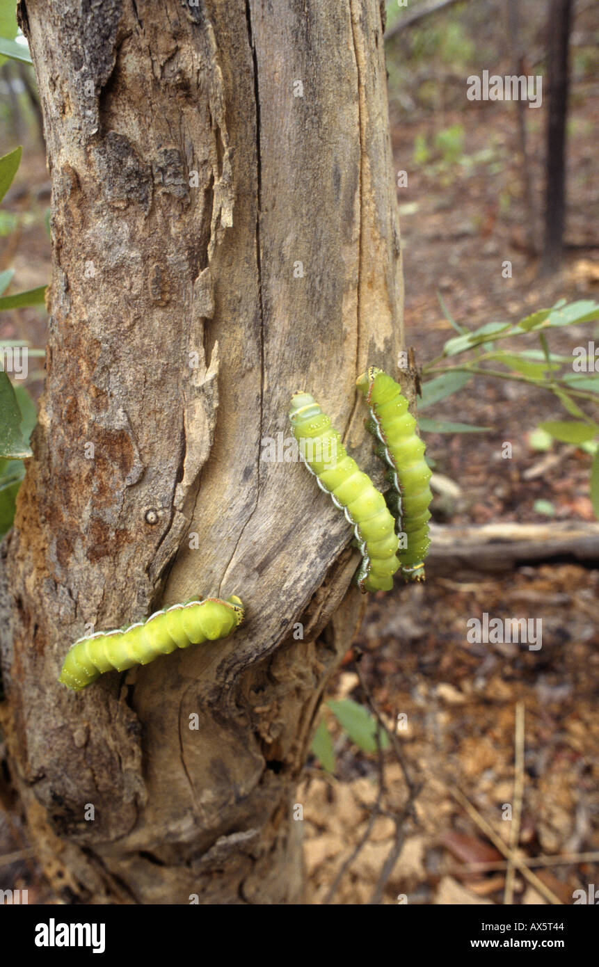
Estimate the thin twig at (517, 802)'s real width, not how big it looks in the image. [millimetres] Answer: About 4 mm
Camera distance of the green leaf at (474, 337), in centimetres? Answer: About 44.2 cm
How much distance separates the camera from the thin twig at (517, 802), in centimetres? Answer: About 60.4 cm
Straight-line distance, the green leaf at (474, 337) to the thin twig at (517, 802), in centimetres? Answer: About 34.6 cm
